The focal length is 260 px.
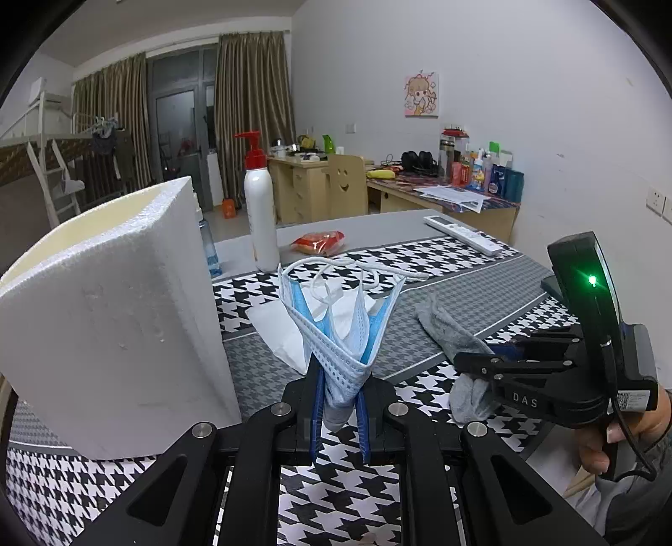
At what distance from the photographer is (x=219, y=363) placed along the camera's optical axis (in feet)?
0.508

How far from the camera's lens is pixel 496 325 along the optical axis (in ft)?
0.874

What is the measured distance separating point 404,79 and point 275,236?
1675 millimetres

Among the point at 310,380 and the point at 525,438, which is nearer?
the point at 310,380

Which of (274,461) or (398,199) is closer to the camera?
(274,461)

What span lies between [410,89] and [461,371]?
1747 mm

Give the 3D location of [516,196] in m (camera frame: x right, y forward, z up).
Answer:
(0.802, 0.907, 0.433)

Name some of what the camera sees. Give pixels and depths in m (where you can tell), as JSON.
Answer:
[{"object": "white ladder", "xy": [55, 185]}, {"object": "glass balcony door", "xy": [179, 125]}, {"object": "houndstooth tablecloth", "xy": [482, 286], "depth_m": 0.337}, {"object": "foam box", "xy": [113, 318]}, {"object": "smiley-face cutout", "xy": [345, 185], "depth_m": 1.175}]

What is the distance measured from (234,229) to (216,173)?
123.0cm

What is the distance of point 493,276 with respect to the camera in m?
0.361

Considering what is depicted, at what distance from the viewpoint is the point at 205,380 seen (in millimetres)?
123

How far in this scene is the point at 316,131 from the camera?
2.620 metres

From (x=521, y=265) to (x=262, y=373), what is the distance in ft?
1.537

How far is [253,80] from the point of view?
2.545 meters

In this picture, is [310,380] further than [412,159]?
No

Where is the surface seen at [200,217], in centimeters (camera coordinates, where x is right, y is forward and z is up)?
(-19.3, 31.4, 10.5)

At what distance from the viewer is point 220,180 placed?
126.03 inches

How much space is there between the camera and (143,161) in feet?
7.956
